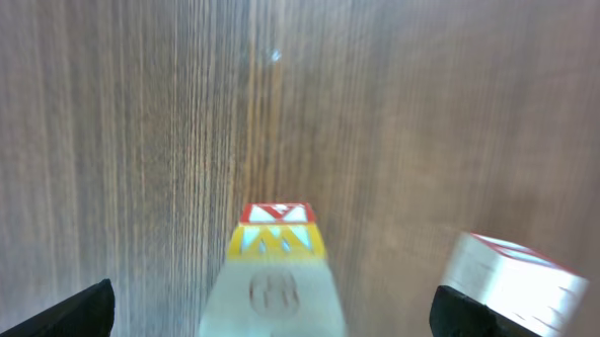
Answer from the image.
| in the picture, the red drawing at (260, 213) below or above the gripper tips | above |
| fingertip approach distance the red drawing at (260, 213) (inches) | 1.7 |
